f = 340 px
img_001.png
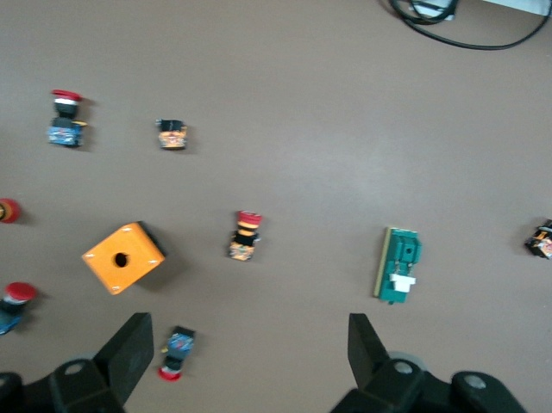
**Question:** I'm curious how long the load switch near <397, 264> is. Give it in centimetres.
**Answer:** 12cm

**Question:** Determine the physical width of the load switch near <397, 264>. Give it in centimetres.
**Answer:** 5cm

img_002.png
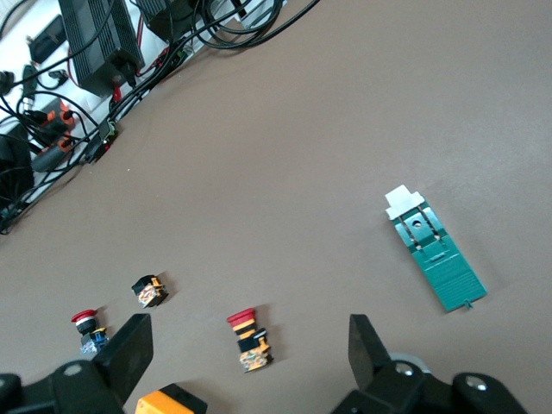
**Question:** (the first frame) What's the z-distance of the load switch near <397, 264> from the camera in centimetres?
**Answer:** 53cm

